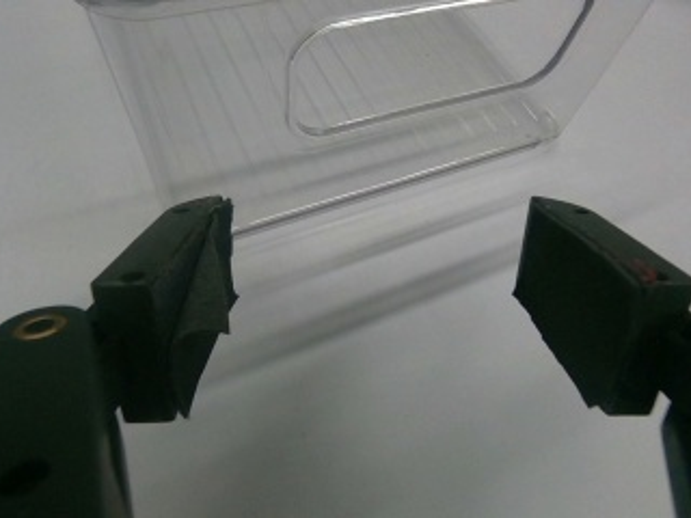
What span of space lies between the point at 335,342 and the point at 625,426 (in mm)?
90

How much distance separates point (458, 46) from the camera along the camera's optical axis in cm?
21.4

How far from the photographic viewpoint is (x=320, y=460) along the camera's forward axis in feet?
0.405

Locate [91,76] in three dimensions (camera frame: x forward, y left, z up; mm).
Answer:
(178, 96, 69)

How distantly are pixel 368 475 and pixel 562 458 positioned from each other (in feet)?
0.184

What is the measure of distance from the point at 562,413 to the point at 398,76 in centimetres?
14.4

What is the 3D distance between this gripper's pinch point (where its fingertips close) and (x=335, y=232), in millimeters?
51

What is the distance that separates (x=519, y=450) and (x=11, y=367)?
4.79 inches

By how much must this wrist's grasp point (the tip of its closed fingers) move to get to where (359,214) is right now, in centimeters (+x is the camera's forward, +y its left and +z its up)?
(5.5, 0.2, 1.1)

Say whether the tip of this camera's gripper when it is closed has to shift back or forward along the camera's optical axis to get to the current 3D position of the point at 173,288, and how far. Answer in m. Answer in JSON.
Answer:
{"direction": "back", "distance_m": 0.027}

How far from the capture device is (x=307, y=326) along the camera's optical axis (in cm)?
14.1

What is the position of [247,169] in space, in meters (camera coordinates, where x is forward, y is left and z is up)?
(0.165, 0.034, 0.031)

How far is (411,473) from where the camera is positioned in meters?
0.124

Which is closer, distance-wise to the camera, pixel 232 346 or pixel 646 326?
pixel 646 326

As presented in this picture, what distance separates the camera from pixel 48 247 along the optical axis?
0.468ft

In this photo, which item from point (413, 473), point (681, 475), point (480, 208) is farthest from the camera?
point (480, 208)

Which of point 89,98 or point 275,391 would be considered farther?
point 89,98

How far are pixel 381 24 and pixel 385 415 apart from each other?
0.173 m

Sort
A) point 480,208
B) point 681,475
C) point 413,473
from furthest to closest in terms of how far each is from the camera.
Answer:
point 480,208
point 413,473
point 681,475

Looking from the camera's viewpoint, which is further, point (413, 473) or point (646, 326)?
point (413, 473)

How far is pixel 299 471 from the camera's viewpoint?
122 millimetres

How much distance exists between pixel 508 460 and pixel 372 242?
0.077 m

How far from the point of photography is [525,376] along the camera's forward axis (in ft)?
0.463

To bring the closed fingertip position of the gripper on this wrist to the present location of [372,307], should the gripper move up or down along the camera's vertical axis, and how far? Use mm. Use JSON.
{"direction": "down", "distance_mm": 20}

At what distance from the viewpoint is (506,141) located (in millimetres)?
187

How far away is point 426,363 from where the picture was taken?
139 millimetres

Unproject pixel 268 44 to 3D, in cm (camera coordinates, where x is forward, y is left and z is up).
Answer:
(19.9, 3.2, 9.1)
